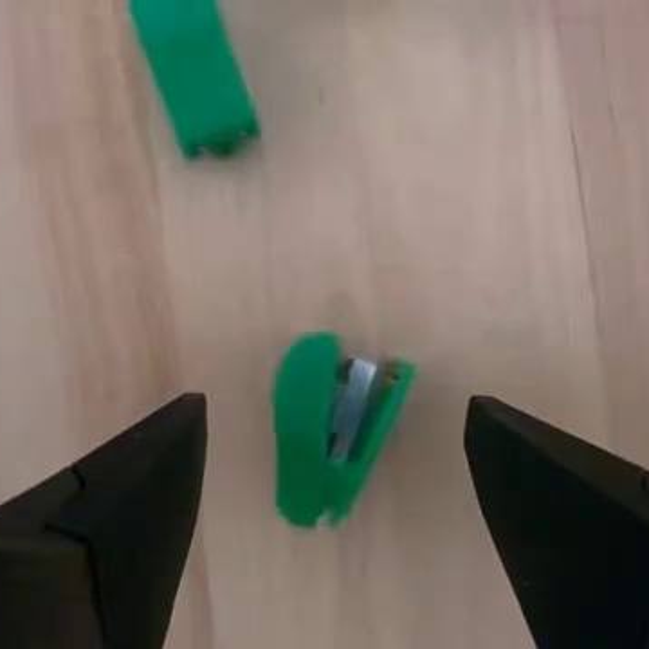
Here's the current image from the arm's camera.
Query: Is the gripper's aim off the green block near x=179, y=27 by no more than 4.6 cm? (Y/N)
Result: N
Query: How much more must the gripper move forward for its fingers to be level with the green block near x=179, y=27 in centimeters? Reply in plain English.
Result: Depth-wise, along the approach, the green block near x=179, y=27 lies in front of the fingers by 3.5 cm.
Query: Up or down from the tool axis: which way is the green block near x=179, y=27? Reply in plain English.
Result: In the gripper's own frame, pointing straight at the green block near x=179, y=27 requires the gripper to move up.
